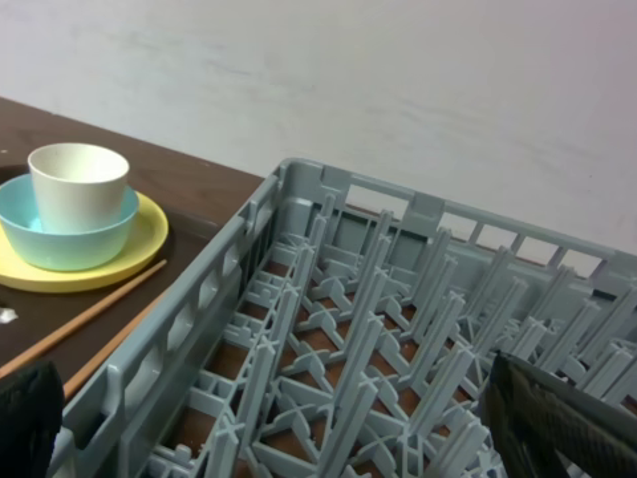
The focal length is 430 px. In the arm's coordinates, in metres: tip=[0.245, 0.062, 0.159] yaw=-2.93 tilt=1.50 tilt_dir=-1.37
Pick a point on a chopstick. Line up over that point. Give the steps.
Chopstick: pixel (61, 333)
Spot straight below the gripper: below the picture
Gap right in the picture ≈ -0.122 m
Gap up in the picture ≈ 0.168 m
Picture right, in the arm's axes = (cos(yaw), sin(yaw)) = (cos(-2.93), sin(-2.93)) = (-0.978, -0.210)
Picture up, in the arm's axes = (-sin(yaw), cos(yaw)) = (0.210, -0.978)
Move = gap right × picture right + gap up × picture up = -0.122 × (-0.978, -0.210) + 0.168 × (0.210, -0.978) = (0.155, -0.139) m
Goal = tip + move = (0.245, 0.062) + (0.155, -0.139) = (0.400, -0.077) m
Distance to move = √(0.155² + (-0.139)²) = 0.208 m
Already lined up (within 0.02 m)? 0.208 ≥ 0.02, so no
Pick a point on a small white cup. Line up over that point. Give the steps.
Small white cup: pixel (67, 187)
Spot straight below the gripper: below the picture
Gap right in the picture ≈ -0.142 m
Gap up in the picture ≈ 0.236 m
Picture right, in the arm's axes = (cos(yaw), sin(yaw)) = (cos(-2.93), sin(-2.93)) = (-0.978, -0.210)
Picture up, in the arm's axes = (-sin(yaw), cos(yaw)) = (0.210, -0.978)
Move = gap right × picture right + gap up × picture up = -0.142 × (-0.978, -0.210) + 0.236 × (0.210, -0.978) = (0.188, -0.201) m
Goal = tip + move = (0.245, 0.062) + (0.188, -0.201) = (0.433, -0.139) m
Distance to move = √(0.188² + (-0.201)²) = 0.275 m
Already lined up (within 0.02 m)? 0.275 ≥ 0.02, so no
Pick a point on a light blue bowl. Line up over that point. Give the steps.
Light blue bowl: pixel (55, 251)
Spot straight below the gripper: below the picture
Gap right in the picture ≈ -0.151 m
Gap up in the picture ≈ 0.229 m
Picture right, in the arm's axes = (cos(yaw), sin(yaw)) = (cos(-2.93), sin(-2.93)) = (-0.978, -0.210)
Picture up, in the arm's axes = (-sin(yaw), cos(yaw)) = (0.210, -0.978)
Move = gap right × picture right + gap up × picture up = -0.151 × (-0.978, -0.210) + 0.229 × (0.210, -0.978) = (0.196, -0.192) m
Goal = tip + move = (0.245, 0.062) + (0.196, -0.192) = (0.441, -0.130) m
Distance to move = √(0.196² + (-0.192)²) = 0.274 m
Already lined up (within 0.02 m)? 0.274 ≥ 0.02, so no
